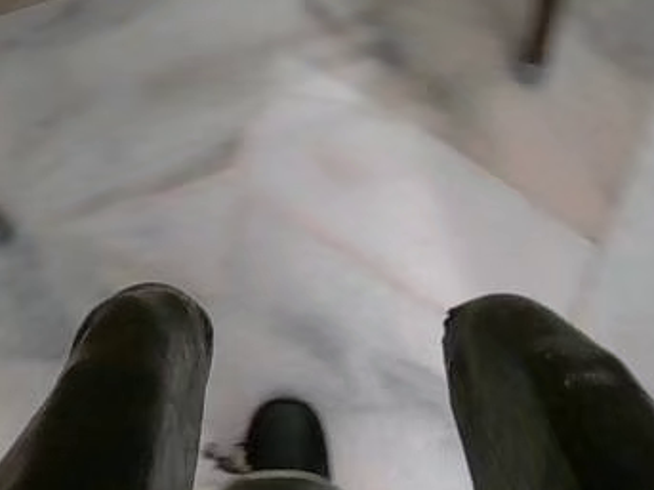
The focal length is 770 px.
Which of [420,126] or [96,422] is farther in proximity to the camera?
[420,126]

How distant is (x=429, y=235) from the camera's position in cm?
64.7

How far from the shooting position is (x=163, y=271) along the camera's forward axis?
64.7 centimetres

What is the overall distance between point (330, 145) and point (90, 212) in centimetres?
21.3

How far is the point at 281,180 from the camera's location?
25.96 inches

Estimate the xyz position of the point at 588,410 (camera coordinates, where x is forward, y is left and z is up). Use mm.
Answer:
(67, -23, -15)

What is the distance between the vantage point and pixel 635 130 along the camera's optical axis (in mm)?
655

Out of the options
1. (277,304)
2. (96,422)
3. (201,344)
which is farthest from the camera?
(277,304)

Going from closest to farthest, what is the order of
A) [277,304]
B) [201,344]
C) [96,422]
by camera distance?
[96,422] → [201,344] → [277,304]

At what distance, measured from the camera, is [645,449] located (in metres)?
0.06

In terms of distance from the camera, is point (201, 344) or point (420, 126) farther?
point (420, 126)

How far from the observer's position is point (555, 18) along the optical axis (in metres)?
0.66

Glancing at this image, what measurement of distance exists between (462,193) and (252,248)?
18.1 centimetres

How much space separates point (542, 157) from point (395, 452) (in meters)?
0.27

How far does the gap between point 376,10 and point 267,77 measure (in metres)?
0.11

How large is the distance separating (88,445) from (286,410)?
0.57 metres

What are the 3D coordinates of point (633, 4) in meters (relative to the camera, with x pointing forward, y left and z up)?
(0.664, -0.253, 0.198)

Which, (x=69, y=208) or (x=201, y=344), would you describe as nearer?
(x=201, y=344)

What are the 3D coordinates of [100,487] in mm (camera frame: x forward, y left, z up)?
(58, 18, -19)

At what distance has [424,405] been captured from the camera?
24.74 inches

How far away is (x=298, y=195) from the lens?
0.66 m

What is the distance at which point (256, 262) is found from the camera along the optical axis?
0.65 meters

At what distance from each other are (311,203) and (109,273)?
0.595ft
